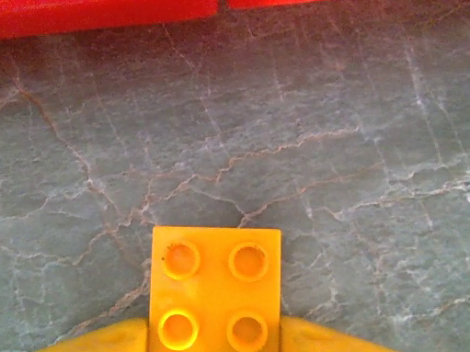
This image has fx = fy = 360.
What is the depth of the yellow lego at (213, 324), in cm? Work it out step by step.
Physical span ≈ 3.2 cm
Opposite edges: (149, 324), (280, 326)
Apparent span = √((280 − 149)² + (326 − 324)²) = 131 px
Depth = focal length × physical span ÷ apparent span = 360 × 3.2 ÷ 131 = 8.8 cm
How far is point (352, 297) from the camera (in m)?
0.09
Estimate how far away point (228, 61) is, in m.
0.10
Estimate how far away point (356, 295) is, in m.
0.09
